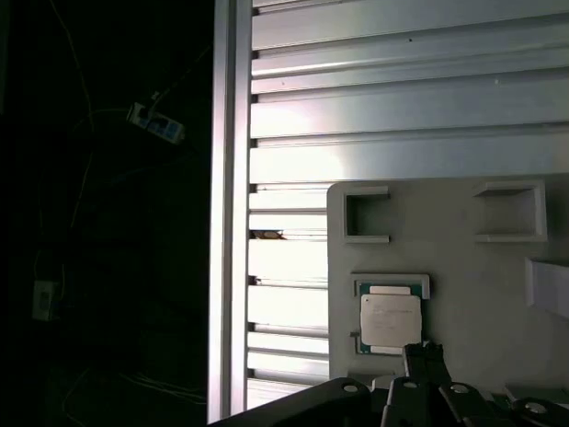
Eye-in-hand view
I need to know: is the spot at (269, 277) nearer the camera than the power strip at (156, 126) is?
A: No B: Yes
B

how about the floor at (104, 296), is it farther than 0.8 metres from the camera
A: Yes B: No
A

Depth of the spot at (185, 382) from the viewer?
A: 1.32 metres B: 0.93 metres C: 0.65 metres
A

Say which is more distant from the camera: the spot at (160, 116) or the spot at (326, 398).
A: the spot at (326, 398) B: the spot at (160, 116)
B

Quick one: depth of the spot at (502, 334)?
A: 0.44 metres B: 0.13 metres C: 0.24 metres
C

